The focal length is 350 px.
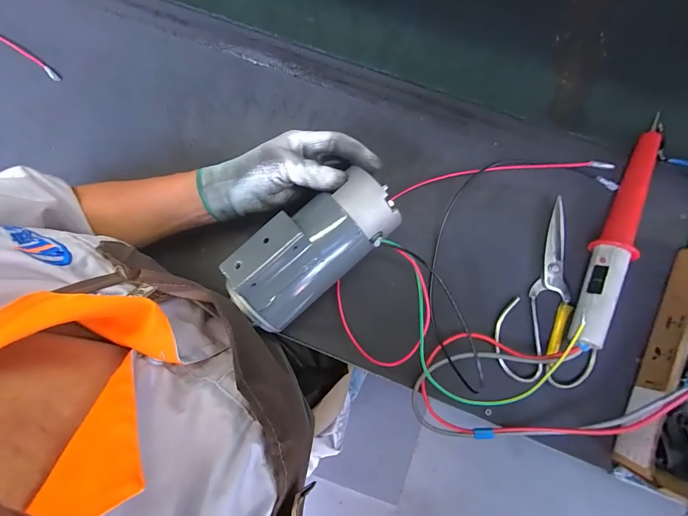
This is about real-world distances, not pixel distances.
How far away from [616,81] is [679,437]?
408 millimetres

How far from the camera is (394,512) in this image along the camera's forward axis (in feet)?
3.54

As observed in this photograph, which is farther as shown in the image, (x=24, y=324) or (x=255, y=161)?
(x=255, y=161)

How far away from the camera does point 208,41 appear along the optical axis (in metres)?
0.46

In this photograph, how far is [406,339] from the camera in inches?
15.28

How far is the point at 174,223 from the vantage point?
36.3 centimetres

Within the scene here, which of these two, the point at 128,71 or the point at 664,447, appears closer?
the point at 664,447

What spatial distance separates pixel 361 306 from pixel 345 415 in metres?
0.19

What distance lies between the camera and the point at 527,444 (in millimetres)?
1048

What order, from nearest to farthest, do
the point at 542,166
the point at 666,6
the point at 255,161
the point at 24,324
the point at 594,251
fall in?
1. the point at 24,324
2. the point at 255,161
3. the point at 594,251
4. the point at 542,166
5. the point at 666,6

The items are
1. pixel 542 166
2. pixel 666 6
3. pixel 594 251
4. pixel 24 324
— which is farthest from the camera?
pixel 666 6

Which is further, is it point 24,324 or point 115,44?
point 115,44

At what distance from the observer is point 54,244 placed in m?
0.23

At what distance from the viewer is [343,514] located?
3.546 feet

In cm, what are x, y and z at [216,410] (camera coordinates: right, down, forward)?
(-7.7, 9.2, 21.1)

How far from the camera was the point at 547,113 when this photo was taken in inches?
16.84

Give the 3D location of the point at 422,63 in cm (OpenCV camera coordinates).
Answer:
(10.1, -24.9, 44.6)

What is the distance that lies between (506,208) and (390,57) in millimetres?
240

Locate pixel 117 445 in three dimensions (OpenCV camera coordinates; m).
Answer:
(-0.104, 0.086, 0.160)

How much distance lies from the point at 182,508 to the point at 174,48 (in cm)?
51.8

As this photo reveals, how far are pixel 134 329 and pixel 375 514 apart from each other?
3.820 ft

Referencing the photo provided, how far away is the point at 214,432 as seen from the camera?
0.654 feet

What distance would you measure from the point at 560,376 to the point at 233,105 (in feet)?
1.64
